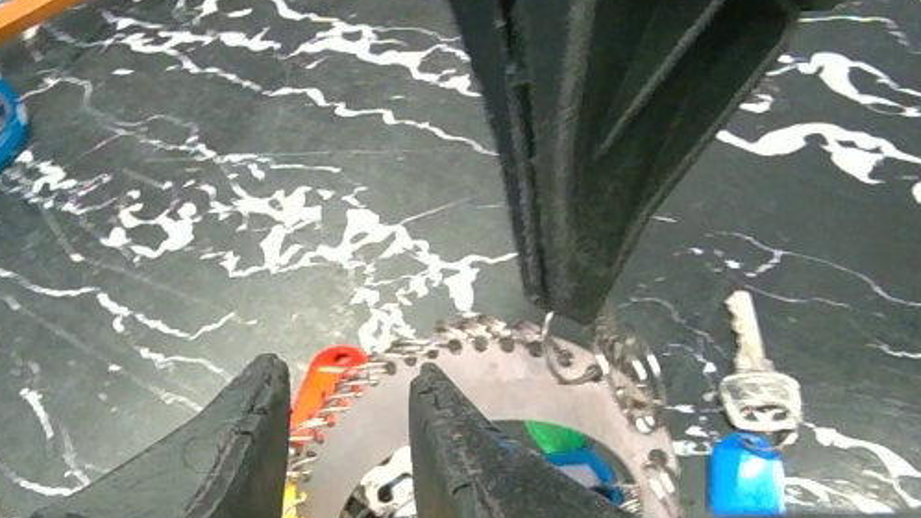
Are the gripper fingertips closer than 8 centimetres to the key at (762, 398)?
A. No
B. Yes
A.
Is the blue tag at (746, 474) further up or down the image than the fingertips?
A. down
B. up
A.
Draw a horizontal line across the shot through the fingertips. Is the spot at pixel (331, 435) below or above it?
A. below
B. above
A.
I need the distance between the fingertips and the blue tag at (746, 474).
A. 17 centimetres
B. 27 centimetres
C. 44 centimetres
A.
